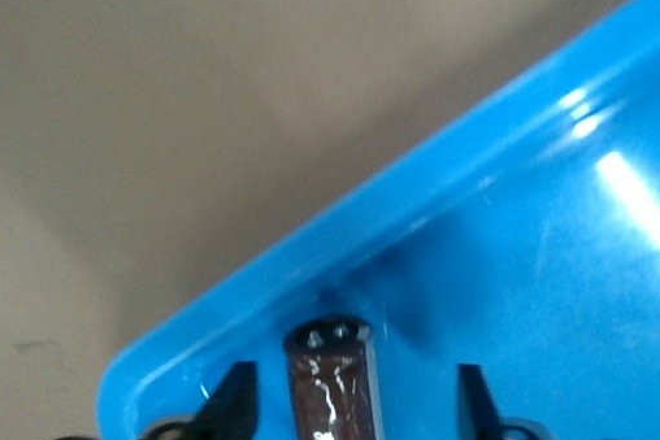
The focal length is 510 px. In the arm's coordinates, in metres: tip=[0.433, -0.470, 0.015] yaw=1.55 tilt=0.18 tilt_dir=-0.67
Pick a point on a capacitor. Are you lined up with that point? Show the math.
Capacitor: pixel (338, 413)
Going straight down, the gripper lands at: (355, 404)
Offset right in the picture ≈ -0.002 m
Offset up in the picture ≈ 0.008 m
Picture right, in the arm's axes = (cos(yaw), sin(yaw)) = (cos(1.55), sin(1.55)) = (0.021, 1.000)
Picture up, in the arm's axes = (-sin(yaw), cos(yaw)) = (-1.000, 0.021)
Move = offset right × picture right + offset up × picture up = -0.002 × (0.021, 1.000) + 0.008 × (-1.000, 0.021) = (-0.008, -0.002) m
Target = tip + move = (0.433, -0.470) + (-0.008, -0.002) = (0.425, -0.472) m
Length of the move = √((-0.008)² + (-0.002)²) = 0.008 m
Lined up (within 0.02 m)? 0.008 < 0.02, so yes
